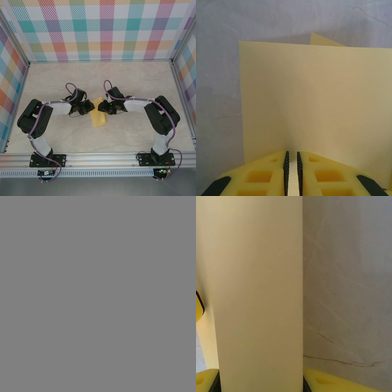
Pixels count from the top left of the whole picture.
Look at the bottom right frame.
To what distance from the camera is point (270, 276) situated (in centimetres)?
6.2

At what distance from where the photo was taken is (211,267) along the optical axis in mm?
61

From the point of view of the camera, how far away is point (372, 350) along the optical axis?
0.088 meters

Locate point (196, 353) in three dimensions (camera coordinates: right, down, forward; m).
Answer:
(-0.065, 0.040, 0.150)

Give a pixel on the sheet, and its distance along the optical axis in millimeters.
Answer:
(252, 267), 60 millimeters

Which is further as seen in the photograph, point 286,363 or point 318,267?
point 318,267

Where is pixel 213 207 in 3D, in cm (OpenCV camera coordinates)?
(-2.1, -2.3, 5.8)

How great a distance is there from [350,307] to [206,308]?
0.268ft

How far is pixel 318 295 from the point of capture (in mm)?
93

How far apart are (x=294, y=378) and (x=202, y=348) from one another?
9.5 centimetres

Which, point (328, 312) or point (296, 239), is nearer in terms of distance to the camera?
point (296, 239)

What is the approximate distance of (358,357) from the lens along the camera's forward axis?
9.1 cm

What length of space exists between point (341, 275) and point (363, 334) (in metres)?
0.022

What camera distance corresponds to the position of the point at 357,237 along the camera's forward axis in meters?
0.080

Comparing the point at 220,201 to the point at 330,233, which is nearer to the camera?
the point at 220,201

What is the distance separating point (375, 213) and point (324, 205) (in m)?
0.017

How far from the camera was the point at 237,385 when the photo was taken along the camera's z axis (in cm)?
6.7

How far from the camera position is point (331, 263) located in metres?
0.087
